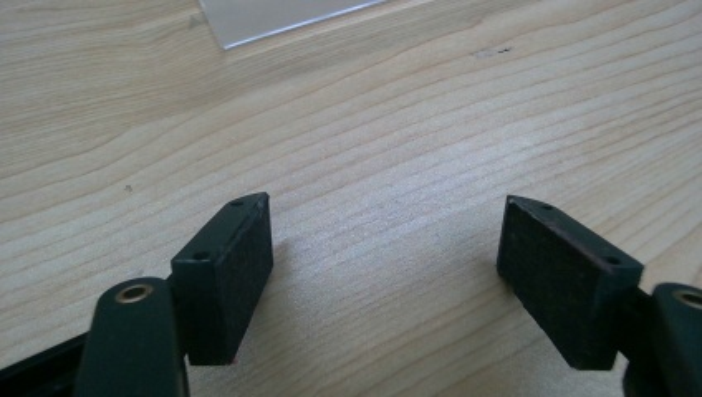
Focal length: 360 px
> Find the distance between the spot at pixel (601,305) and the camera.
Roughly 8.1 centimetres.
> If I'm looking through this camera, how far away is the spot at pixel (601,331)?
8.3 centimetres or so.
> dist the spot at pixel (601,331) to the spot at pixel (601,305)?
My estimate is 0.7 centimetres.
